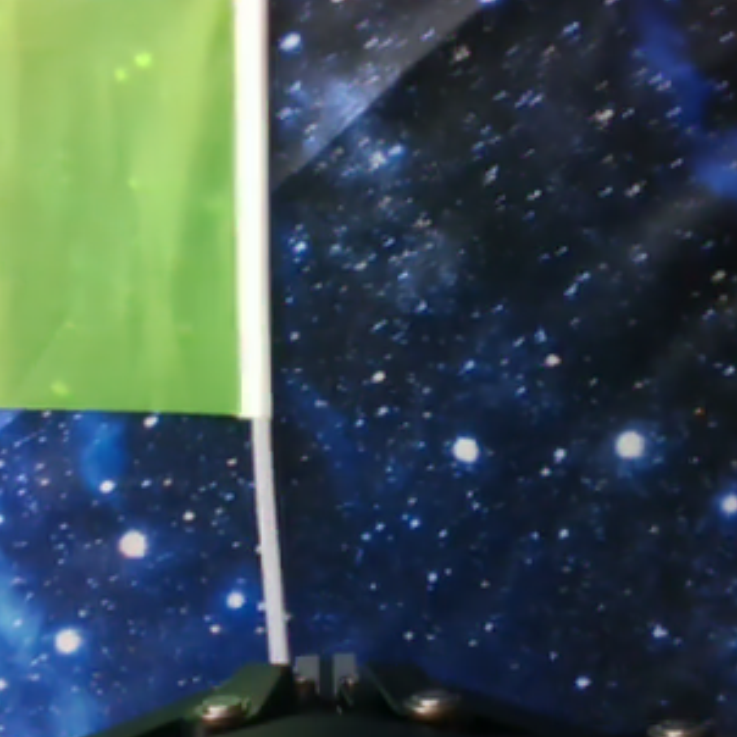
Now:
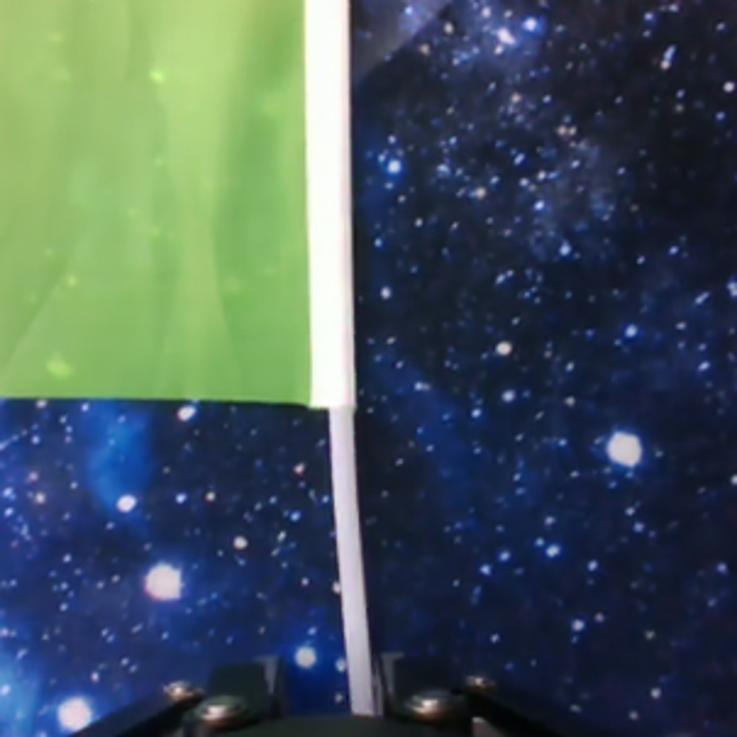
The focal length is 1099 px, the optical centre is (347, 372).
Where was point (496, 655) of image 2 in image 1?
[373, 599]
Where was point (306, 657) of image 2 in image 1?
[235, 600]
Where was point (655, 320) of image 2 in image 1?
[486, 357]
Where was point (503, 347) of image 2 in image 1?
[379, 376]
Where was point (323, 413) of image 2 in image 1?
[248, 423]
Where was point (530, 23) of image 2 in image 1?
[396, 149]
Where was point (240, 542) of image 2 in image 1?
[188, 516]
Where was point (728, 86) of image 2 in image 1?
[536, 193]
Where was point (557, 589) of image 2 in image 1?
[418, 551]
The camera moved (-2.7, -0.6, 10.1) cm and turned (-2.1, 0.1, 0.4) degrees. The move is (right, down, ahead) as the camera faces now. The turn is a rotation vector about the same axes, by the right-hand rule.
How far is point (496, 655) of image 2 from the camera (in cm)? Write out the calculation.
In image 1: (373, 599)
Lens distortion: small
Corrected for the turn = (373, 599) rotated by (2.1, -0.1, -0.4) degrees = (372, 557)
Disparity in x = 372 - 496 = -124 px
Pixels from centre = 372 - 347 = 25 px
Depth = (focal length * move right - pixels from centre * move ahead) / disparity = (1099 * (-2.7) - 25 * 10.1) / (-124) = (-2967.3 - 252.5) / (-124) = -3219.8 / (-124) = 26.0 cm
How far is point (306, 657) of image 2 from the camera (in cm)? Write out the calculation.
In image 1: (235, 600)
Lens distortion: small
Corrected for the turn = (235, 600) rotated by (2.1, -0.1, -0.4) degrees = (235, 559)
Disparity in y = 559 - 657 = -98 px
Pixels from centre = 559 - 372 = 187 px
Depth = (focal length * move down - pixels from centre * move ahead) / disparity = (1099 * (-0.6) - 187 * 10.1) / (-98) = (-659.4 - 1888.7) / (-98) = -2548.1 / (-98) = 26.0 cm
